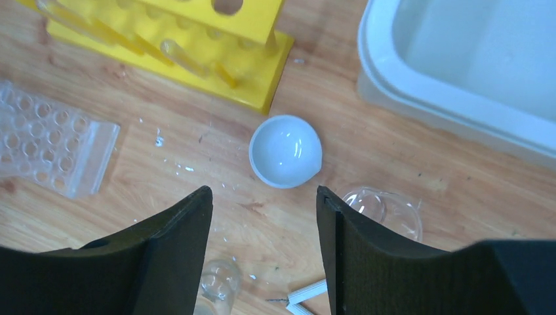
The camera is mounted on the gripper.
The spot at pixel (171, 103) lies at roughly 284 mm from the camera.
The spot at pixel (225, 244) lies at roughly 283 mm from the camera.
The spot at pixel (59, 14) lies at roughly 207 mm from the camera.
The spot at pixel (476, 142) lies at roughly 265 mm from the camera.
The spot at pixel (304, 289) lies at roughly 272 mm from the camera.
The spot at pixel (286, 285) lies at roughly 280 mm from the camera.
